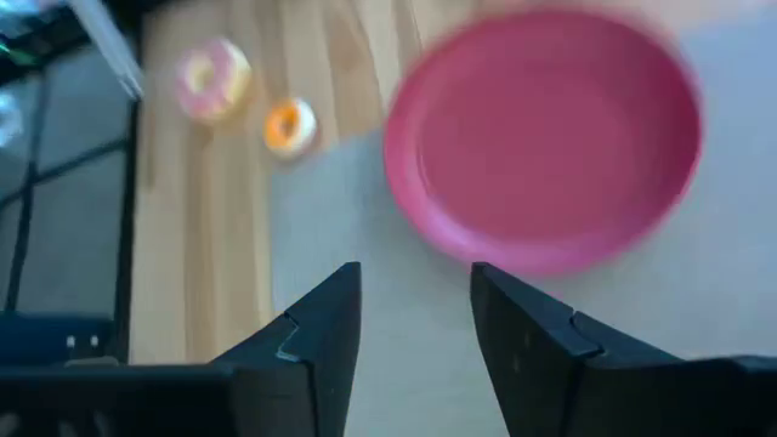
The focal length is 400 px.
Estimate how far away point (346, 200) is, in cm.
31.5
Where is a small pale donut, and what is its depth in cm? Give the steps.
Pixel: (214, 68)
Opposite edges: (183, 108), (240, 51)
Size in pixels = sqrt((240 - 183)^2 + (108 - 51)^2) = 81 px
True size: about 7.8 cm
Distance from the camera = focal length * true size / size in pixels = 400 * 7.8 / 81 = 38.5 cm
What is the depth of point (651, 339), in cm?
22.4
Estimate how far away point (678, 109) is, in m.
0.240
